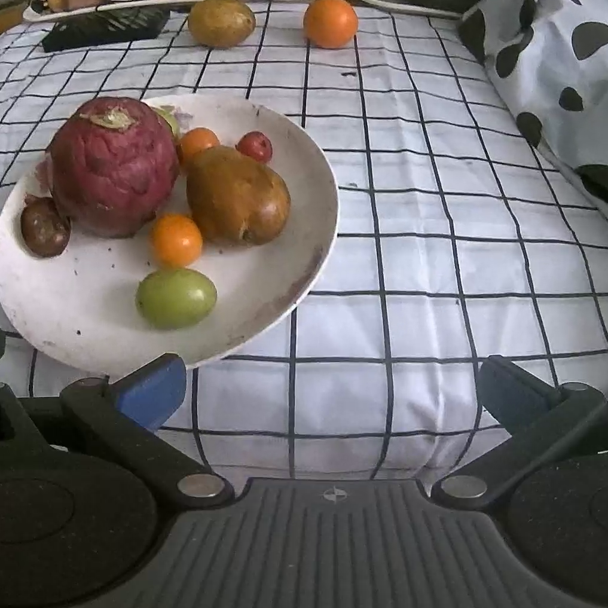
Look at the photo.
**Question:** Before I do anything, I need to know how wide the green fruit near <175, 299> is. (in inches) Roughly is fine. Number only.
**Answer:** 1

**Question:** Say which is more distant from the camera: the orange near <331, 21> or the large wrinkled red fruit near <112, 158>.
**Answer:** orange

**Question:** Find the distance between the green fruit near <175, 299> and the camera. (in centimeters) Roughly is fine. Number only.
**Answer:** 20

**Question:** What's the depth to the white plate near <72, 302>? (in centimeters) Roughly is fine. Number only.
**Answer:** 21

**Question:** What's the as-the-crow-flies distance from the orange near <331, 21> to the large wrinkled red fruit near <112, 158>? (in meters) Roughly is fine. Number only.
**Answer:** 0.26

